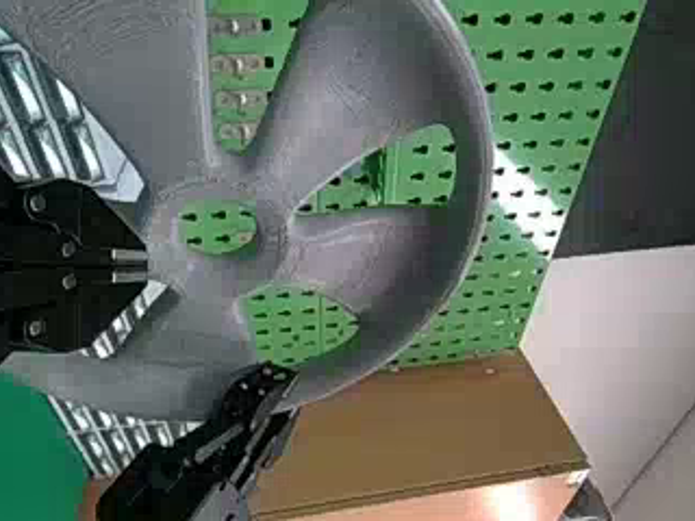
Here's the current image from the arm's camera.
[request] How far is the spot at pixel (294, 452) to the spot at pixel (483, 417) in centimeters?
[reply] 43.2 cm.
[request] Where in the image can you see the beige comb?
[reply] Not found.
